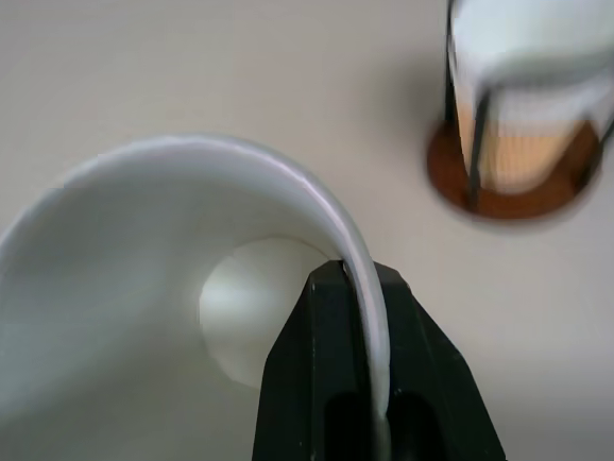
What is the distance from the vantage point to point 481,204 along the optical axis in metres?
0.243

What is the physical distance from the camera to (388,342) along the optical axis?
64mm

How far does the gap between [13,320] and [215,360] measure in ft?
0.230

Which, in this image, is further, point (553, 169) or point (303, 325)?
point (553, 169)

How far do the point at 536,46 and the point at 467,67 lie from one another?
0.091 feet

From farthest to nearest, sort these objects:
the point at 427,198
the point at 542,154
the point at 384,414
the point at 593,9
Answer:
1. the point at 427,198
2. the point at 542,154
3. the point at 593,9
4. the point at 384,414

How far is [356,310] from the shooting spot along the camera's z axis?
69mm

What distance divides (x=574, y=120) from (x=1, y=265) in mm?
218

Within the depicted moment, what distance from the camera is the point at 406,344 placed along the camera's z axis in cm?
6.4

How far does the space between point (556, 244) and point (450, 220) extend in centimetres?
5.7

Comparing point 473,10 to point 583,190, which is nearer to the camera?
point 473,10

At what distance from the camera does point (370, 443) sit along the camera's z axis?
0.198 feet

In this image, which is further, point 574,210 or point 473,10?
point 574,210

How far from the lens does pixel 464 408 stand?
2.28 inches

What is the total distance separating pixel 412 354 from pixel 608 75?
169 millimetres

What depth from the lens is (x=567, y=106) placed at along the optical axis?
17.8cm

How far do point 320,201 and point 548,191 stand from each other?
213mm

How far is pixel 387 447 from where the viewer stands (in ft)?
0.198

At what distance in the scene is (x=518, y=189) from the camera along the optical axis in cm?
24.1

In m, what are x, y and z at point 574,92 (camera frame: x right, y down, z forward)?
(0.109, -0.056, 0.172)

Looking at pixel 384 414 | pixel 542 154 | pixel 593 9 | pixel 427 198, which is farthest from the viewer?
pixel 427 198

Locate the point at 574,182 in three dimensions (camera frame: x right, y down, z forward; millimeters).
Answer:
(150, -27, 234)

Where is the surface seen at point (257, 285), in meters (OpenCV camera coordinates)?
(-0.017, 0.019, 0.142)
